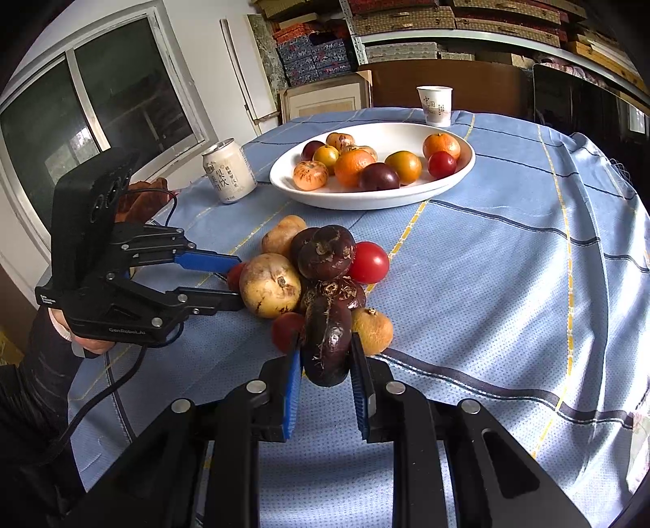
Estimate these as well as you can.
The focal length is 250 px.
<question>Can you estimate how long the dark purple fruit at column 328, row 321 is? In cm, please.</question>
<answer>4.2cm</answer>
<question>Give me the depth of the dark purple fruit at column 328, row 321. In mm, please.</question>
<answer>107mm</answer>
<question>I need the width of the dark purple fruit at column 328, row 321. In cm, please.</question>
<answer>2.2cm</answer>
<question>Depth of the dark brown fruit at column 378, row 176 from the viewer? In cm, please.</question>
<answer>21.6cm</answer>
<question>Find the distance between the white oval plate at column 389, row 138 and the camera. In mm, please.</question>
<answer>347mm</answer>
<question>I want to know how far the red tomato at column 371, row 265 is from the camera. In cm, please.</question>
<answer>16.9cm</answer>
